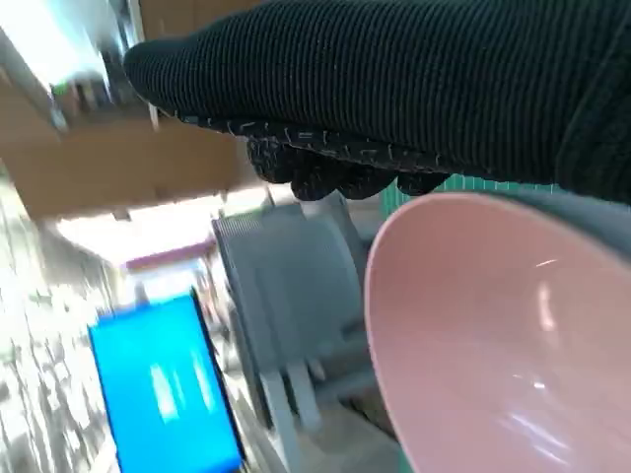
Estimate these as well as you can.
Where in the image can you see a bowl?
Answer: (493, 336)
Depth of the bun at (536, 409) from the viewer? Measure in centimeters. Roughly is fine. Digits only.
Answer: Not in frame
